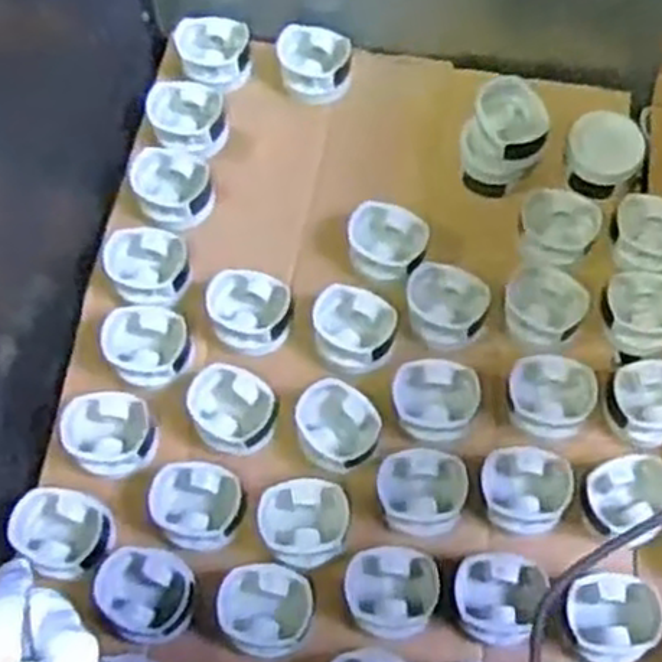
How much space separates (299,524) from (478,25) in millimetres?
552

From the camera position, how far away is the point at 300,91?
1009 mm

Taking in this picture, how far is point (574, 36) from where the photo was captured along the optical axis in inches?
39.46

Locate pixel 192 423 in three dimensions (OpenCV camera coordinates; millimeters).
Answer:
(-124, 83, 869)

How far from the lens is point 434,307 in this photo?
2.895ft

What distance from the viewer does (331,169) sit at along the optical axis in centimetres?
102.1

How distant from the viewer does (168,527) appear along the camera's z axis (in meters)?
0.82

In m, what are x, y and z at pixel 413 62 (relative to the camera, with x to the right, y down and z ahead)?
(0.090, -0.293, 1.039)

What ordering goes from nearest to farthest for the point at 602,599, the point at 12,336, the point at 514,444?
the point at 602,599 → the point at 514,444 → the point at 12,336

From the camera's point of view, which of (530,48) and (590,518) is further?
(530,48)

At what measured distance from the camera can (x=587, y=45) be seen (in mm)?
1009

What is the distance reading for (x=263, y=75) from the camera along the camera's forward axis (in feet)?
3.34

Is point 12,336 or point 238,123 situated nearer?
point 238,123

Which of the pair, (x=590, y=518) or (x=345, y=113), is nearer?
(x=590, y=518)

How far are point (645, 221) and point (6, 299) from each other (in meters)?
0.69

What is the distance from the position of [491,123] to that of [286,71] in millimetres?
232

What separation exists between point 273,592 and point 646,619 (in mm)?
306

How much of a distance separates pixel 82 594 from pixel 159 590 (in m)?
0.07

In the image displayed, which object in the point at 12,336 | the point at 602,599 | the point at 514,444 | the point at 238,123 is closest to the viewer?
the point at 602,599

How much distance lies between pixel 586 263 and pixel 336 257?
0.24 metres

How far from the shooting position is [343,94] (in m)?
1.03

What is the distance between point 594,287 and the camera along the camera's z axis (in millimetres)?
900

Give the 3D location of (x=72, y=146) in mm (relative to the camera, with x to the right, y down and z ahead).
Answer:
(-262, -188, 989)
